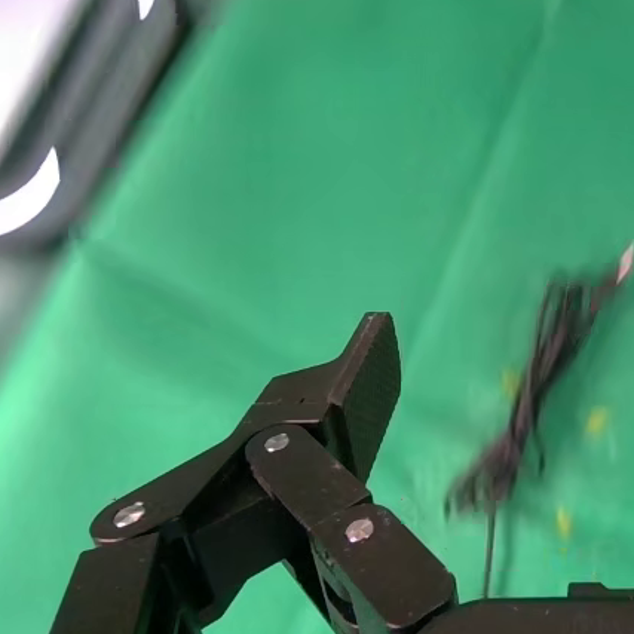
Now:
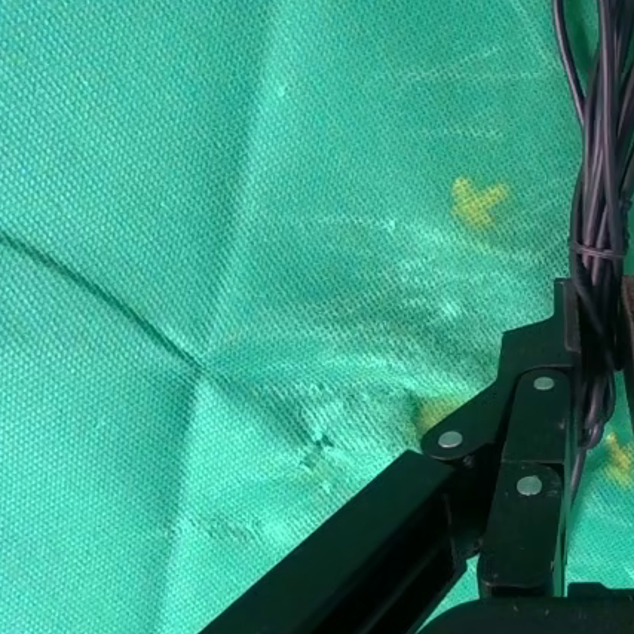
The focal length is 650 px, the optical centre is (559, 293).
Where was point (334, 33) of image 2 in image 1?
[461, 308]
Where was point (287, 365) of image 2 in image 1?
[410, 458]
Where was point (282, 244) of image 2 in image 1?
[421, 398]
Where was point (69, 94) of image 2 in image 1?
[346, 321]
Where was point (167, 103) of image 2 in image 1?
hidden
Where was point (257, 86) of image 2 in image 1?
[425, 327]
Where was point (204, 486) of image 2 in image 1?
hidden
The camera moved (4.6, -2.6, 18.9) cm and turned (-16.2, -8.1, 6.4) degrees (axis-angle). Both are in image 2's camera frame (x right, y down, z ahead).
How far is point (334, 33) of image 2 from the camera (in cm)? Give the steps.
Same point in image 1: (461, 308)
Lens distortion: small
Corrected for the turn = (461, 308) rotated by (16.2, 8.1, -6.4) degrees = (544, 127)
Parallax in x = 544 - 334 = 210 px
Pixels from centre = 544 - 559 = -15 px
Depth = (focal length * move right - pixels from centre * move ahead) / parallax = (650 * 4.6 - (-15) * 18.9) / 210 = (2990 - (-283.5)) / 210 = 3273.5 / 210 = 15.6 cm
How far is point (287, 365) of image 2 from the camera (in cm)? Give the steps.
Same point in image 1: (410, 458)
Lens distortion: small
Corrected for the turn = (410, 458) rotated by (16.2, 8.1, -6.4) degrees = (516, 279)
Parallax in x = 516 - 287 = 229 px
Pixels from centre = 516 - 559 = -43 px
Depth = (focal length * move right - pixels from centre * move ahead) / parallax = (650 * 4.6 - (-43) * 18.9) / 229 = (2990 - (-812.7)) / 229 = 3802.7 / 229 = 16.6 cm
